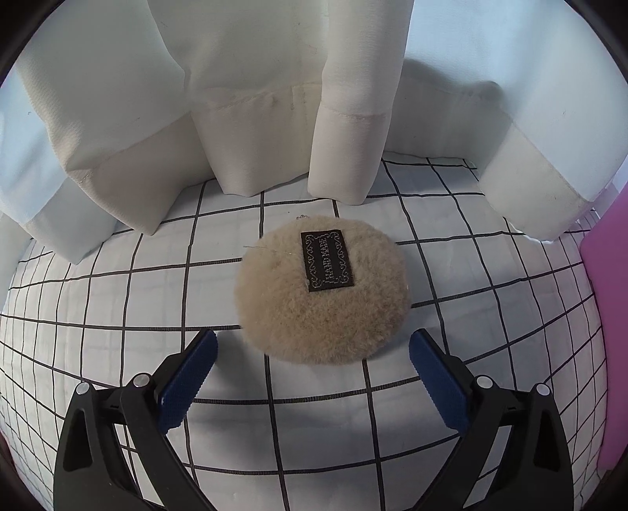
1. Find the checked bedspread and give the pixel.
column 118, row 307
